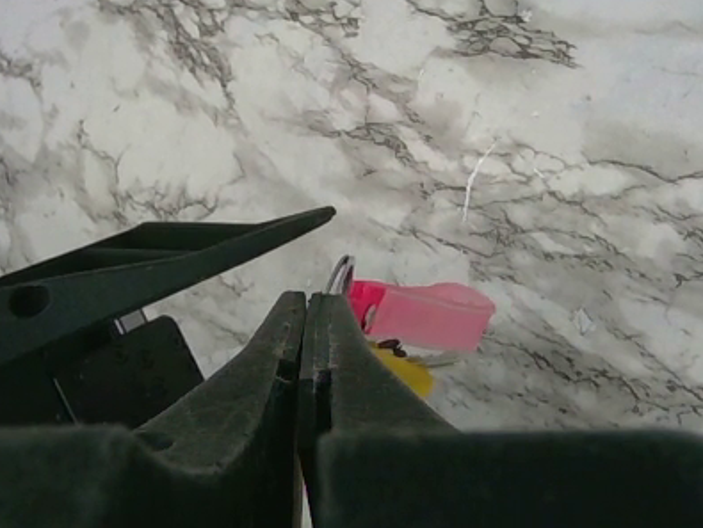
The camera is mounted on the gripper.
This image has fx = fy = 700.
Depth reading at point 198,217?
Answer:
42.2 cm from the camera.
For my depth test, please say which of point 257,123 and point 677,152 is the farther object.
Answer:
Point 257,123 is further.
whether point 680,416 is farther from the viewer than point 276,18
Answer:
Nope
